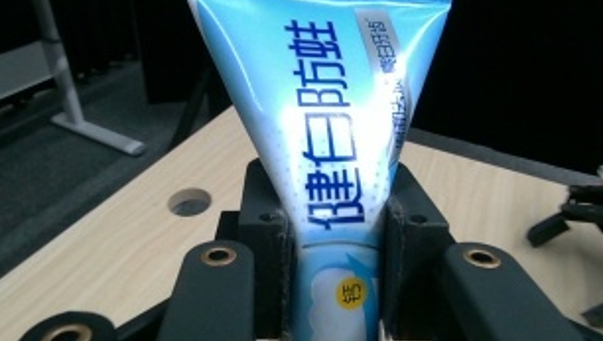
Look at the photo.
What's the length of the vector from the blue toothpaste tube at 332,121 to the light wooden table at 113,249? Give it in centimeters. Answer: 40.1
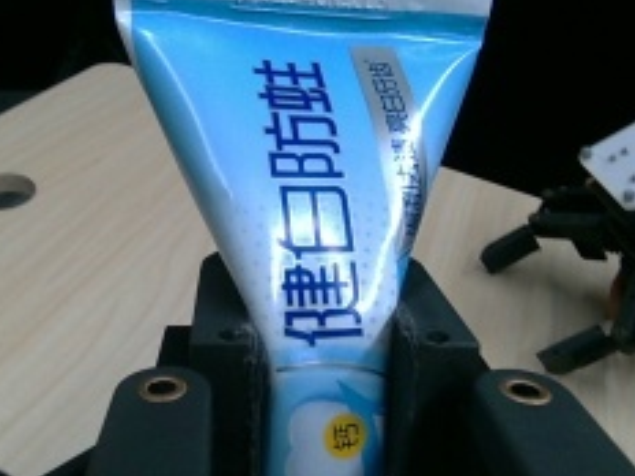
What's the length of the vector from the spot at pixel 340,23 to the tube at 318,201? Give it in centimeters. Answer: 3.2
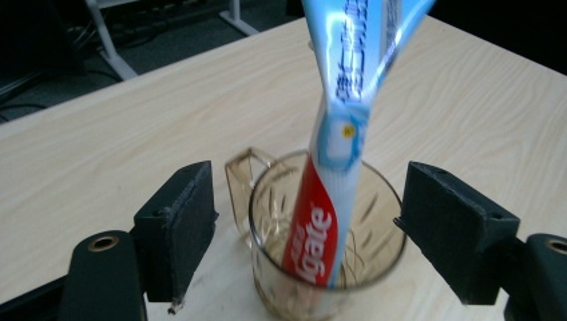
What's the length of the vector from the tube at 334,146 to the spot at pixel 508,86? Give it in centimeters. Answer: 42.6
